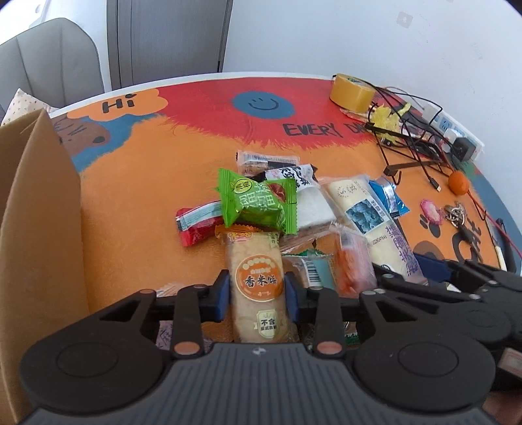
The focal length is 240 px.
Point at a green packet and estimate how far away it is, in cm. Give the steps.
Position in the image: (269, 204)
Edges: (220, 197), (296, 205)
Size in pixels = √((296 - 220)² + (205 - 197)²) = 76 px
True size ≈ 5.7 cm
Depth = focal length × true size / size in pixels = 240 × 5.7 / 76 = 18.0 cm
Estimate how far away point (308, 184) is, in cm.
19.8
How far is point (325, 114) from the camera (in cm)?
36.0
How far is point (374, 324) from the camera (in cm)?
6.9
